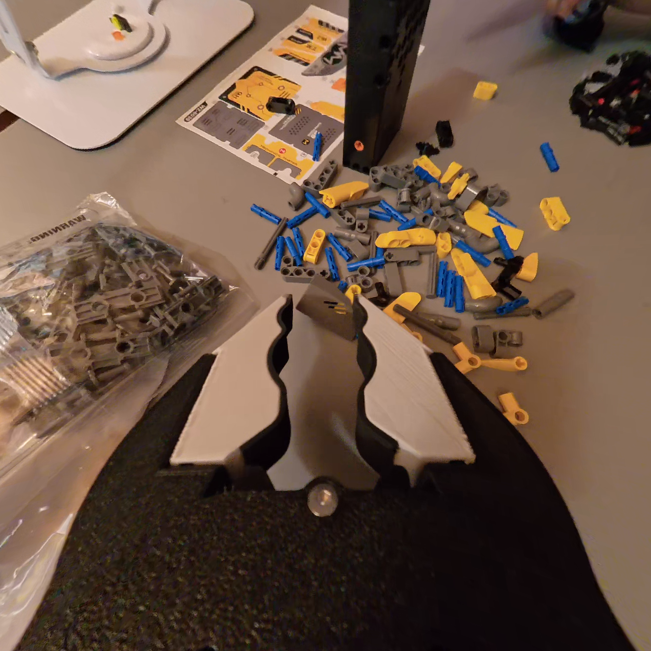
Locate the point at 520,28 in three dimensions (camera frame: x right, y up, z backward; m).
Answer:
(0.179, 0.273, -0.252)

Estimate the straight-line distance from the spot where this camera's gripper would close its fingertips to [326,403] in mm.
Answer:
58

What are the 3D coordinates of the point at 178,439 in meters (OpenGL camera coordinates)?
(-0.036, -0.028, -0.067)

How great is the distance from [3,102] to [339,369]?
14.65 inches

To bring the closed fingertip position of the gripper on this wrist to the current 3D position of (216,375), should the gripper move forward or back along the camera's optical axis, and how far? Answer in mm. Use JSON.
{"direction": "back", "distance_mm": 68}

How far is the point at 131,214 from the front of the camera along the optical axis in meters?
0.201

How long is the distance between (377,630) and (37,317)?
17.5cm

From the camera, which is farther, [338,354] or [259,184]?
[259,184]

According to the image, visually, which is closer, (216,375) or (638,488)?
(216,375)

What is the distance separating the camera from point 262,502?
0.168 feet

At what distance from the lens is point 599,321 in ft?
0.531

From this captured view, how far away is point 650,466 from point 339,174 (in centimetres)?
24.9

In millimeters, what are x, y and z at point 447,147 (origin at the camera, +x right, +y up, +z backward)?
(94, 137, -210)

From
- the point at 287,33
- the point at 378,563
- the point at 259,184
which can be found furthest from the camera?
the point at 287,33

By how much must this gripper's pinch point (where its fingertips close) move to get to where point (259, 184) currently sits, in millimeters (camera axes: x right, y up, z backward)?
(-50, 92, -53)

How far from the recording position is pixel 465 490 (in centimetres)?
5.7

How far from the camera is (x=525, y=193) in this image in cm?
19.3

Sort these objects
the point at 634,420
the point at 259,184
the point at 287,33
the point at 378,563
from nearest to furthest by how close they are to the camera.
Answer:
the point at 378,563 < the point at 634,420 < the point at 259,184 < the point at 287,33

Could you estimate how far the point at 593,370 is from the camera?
15.3 cm

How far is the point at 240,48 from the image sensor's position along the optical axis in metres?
0.259

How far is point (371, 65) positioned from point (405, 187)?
2.68 inches

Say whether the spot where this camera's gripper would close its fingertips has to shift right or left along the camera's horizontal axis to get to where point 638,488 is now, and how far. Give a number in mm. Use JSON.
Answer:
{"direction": "right", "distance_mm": 153}

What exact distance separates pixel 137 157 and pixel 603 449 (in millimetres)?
362

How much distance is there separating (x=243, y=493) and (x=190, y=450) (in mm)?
20

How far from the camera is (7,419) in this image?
0.397 ft

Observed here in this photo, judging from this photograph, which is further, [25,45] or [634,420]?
[25,45]

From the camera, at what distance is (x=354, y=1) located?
125 millimetres
